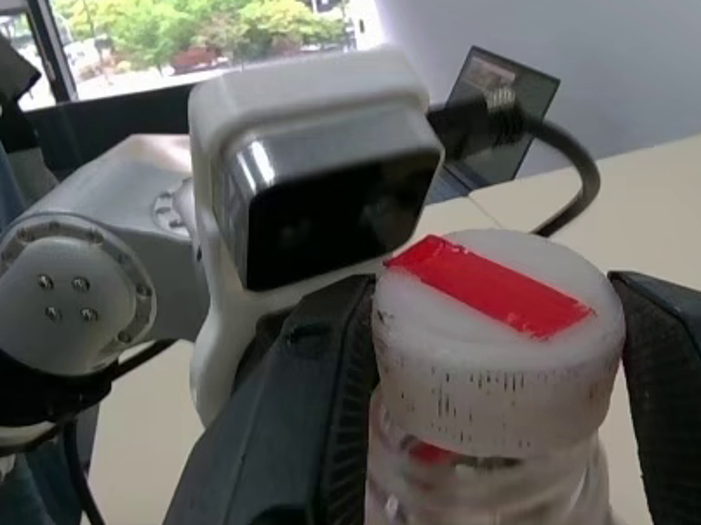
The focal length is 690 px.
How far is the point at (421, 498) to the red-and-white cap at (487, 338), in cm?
2.9
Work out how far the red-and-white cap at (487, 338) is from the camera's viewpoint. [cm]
8.8
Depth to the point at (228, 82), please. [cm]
13.0
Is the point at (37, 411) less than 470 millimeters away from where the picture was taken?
yes
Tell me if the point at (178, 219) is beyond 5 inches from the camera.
yes
